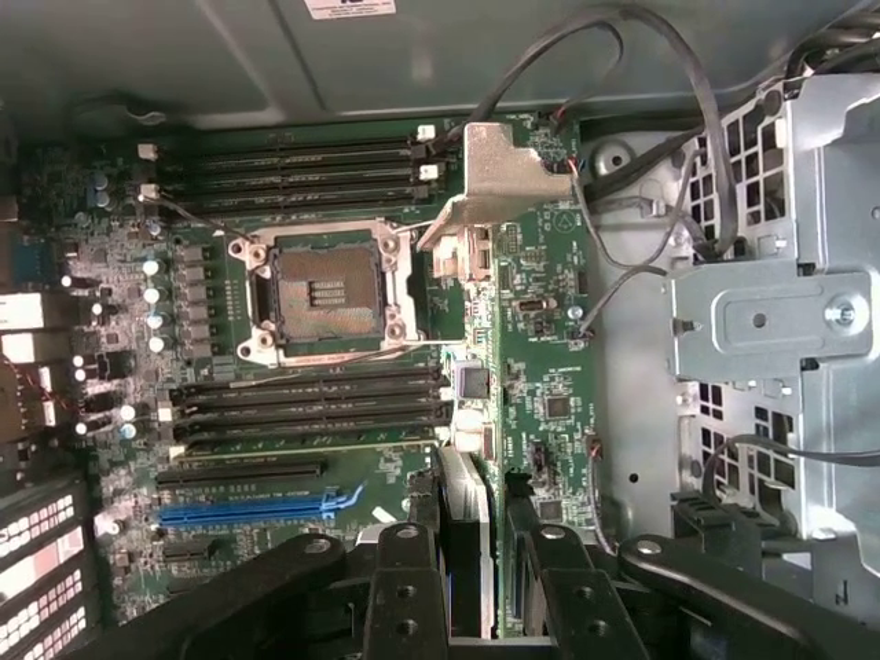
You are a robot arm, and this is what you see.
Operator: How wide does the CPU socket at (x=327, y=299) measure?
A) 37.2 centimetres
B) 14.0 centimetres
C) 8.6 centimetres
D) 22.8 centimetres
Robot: C
